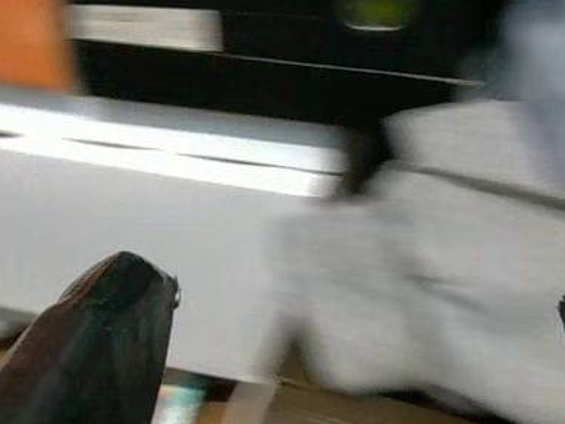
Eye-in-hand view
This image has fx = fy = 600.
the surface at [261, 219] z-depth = 0.32 meters
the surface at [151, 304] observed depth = 0.09 meters
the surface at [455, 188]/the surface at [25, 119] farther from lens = the surface at [25, 119]
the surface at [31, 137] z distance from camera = 0.36 meters
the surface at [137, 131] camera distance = 0.35 meters
